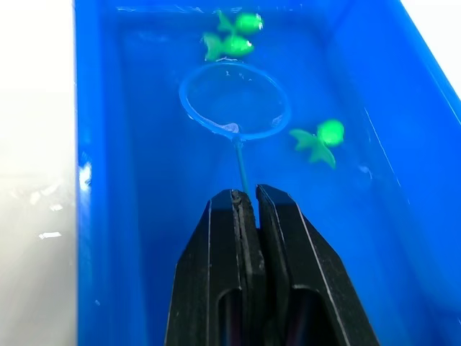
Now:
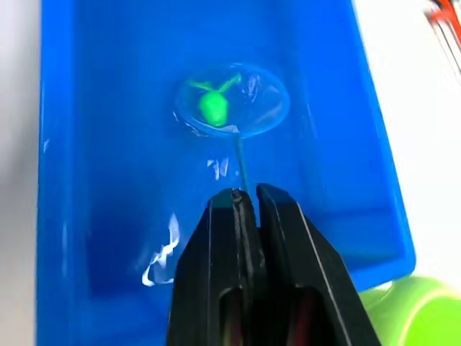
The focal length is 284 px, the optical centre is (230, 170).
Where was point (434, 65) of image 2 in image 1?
out of view
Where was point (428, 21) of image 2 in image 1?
out of view
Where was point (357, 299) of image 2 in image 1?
on the gripper
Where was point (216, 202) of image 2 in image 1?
on the gripper
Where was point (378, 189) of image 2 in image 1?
out of view
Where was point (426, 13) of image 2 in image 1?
out of view
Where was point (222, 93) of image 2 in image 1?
moved
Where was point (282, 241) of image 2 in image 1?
on the gripper
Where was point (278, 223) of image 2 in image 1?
on the gripper
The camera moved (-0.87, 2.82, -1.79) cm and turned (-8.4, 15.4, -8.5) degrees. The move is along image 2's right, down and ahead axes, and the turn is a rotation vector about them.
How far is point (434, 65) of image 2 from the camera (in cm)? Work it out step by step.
Match in image 1: out of view, so can't triangulate
Estimated depth ≈ 46.5 cm
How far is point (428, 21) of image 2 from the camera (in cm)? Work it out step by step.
Match in image 1: out of view, so can't triangulate
Estimated depth ≈ 49.5 cm
